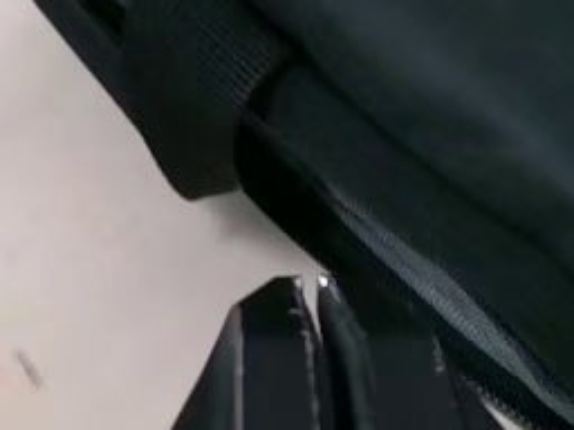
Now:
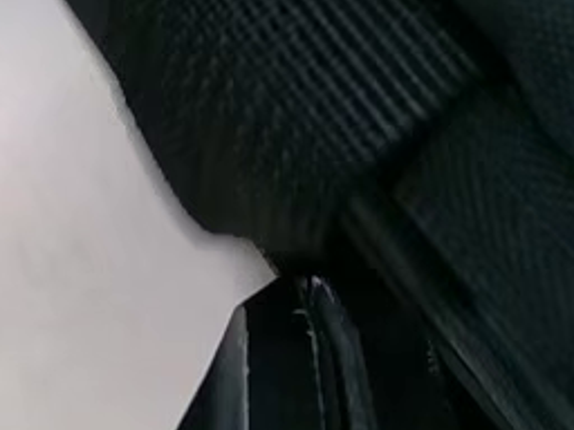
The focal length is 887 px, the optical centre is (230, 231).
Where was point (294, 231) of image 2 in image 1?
[223, 134]
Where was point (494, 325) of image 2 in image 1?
[318, 150]
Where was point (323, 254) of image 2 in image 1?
[239, 141]
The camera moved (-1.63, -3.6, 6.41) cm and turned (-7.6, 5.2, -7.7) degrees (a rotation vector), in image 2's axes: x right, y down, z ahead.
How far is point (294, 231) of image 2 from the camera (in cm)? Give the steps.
Same point in image 1: (223, 134)
Lens distortion: small
Without the rotation = (223, 134) rotated by (7.6, -5.2, 7.7) degrees = (163, 6)
Shift in y = 6 - 231 = -225 px
Pixels from centre = 6 - 231 = -225 px
Depth = (focal length * move down - pixels from centre * move ahead) / shift = (887 * (-3.6) - (-225) * 6.41) / (-225) = (-3193.2 - (-1442.25)) / (-225) = -1750.95 / (-225) = 7.8 cm
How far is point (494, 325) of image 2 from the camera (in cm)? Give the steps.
Same point in image 1: (318, 150)
Lens distortion: small
Without the rotation = (318, 150) rotated by (7.6, -5.2, 7.7) degrees = (256, 38)
Shift in y = 38 - 325 = -287 px
Pixels from centre = 38 - 231 = -193 px
Depth = (focal length * move down - pixels from centre * move ahead) / shift = (887 * (-3.6) - (-193) * 6.41) / (-287) = (-3193.2 - (-1237.13)) / (-287) = -1956.07 / (-287) = 6.8 cm
